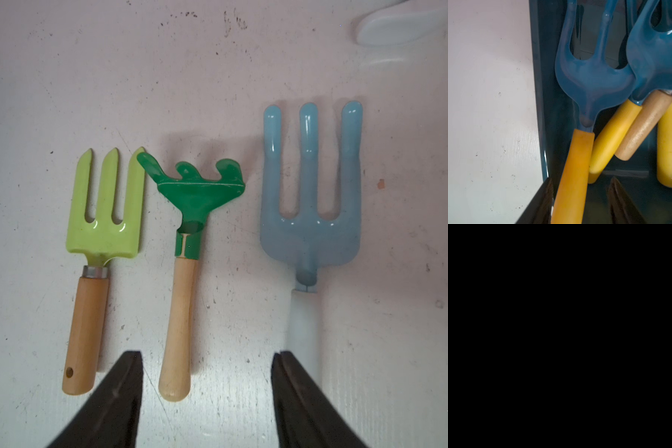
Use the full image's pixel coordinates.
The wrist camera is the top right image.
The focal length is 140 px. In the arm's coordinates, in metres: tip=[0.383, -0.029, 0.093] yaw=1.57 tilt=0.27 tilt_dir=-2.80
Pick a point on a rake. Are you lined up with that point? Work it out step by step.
Rake: pixel (591, 79)
Spot straight below the gripper: (581, 176)
Error right in the picture ~ 0.006 m
Error up in the picture ~ 0.066 m
Picture right, in the arm's axes = (cos(yaw), sin(yaw)) = (cos(1.57), sin(1.57)) = (0.001, 1.000)
Picture up, in the arm's axes = (-sin(yaw), cos(yaw)) = (-1.000, 0.001)
Move = error right * picture right + error up * picture up = 0.006 * (0.001, 1.000) + 0.066 * (-1.000, 0.001) = (-0.066, 0.006) m
New position = tip + move = (0.383, -0.029) + (-0.066, 0.006) = (0.317, -0.023) m
Length of the move = sqrt((-0.066)**2 + 0.006**2) = 0.066 m
Lined up (within 0.02 m)? 0.066 >= 0.02, so no
